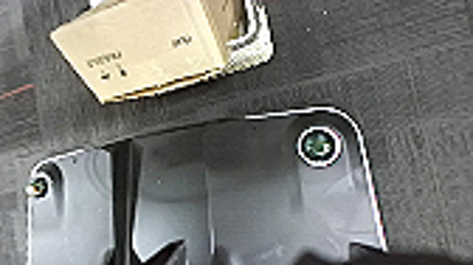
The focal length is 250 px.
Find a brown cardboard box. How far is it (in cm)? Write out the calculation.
Location: (142, 46)
Edge pixels: (63, 50), (226, 50)
Size in pixels = 226 − 63 = 163 px
True size ≈ 27.6 cm
Distance = focal length × true size / size in pixels = 250 × 27.6 / 163 = 42.3 cm
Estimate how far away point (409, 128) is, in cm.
53.4
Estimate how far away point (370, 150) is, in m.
0.561
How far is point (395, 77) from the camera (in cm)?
54.0
